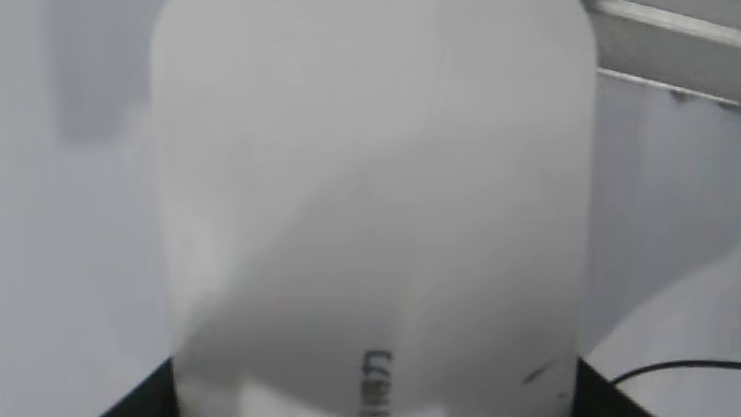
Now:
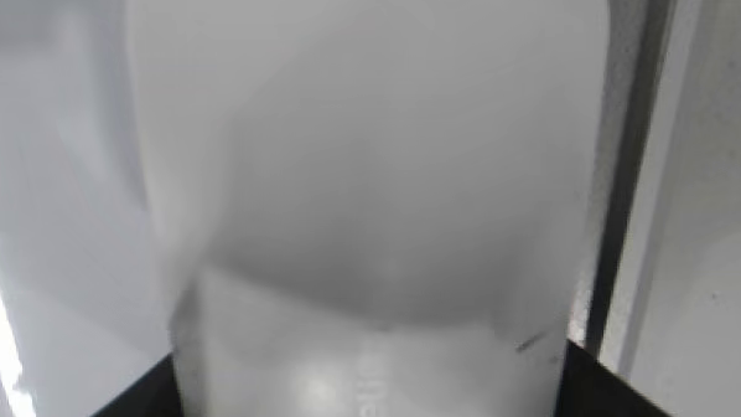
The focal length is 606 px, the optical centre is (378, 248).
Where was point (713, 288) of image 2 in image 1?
out of view
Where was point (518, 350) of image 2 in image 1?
moved
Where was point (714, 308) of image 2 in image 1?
out of view
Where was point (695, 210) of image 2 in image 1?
out of view
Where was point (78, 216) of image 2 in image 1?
out of view
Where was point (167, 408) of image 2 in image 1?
on the gripper
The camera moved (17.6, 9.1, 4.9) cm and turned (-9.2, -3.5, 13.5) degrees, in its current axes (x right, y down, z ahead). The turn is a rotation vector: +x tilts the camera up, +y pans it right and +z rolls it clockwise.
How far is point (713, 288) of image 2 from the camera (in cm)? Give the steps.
Same point in image 1: out of view, so can't triangulate
Estimated depth ≈ 12.7 cm
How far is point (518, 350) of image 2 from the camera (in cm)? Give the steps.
Same point in image 1: it moved, so can't triangulate
Estimated depth ≈ 9.1 cm
